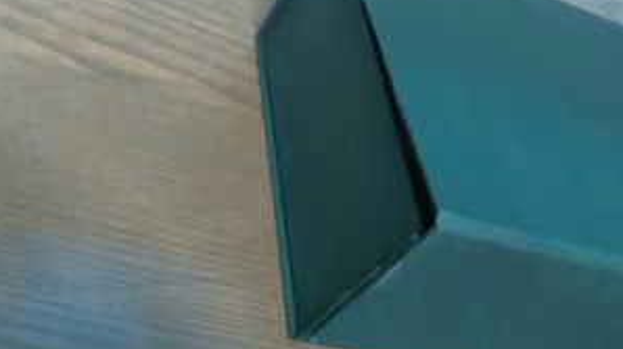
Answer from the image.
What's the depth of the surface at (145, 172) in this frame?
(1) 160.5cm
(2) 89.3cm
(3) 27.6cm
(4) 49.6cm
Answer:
(3) 27.6cm
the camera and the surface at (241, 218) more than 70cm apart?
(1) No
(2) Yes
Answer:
(1) No
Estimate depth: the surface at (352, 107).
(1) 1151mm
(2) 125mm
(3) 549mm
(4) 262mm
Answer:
(4) 262mm
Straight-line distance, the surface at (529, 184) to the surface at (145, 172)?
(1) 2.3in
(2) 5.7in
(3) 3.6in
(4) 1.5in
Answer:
(2) 5.7in
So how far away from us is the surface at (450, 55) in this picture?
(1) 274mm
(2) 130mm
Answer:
(1) 274mm
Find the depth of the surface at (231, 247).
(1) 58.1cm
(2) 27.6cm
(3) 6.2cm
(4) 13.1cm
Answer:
(2) 27.6cm
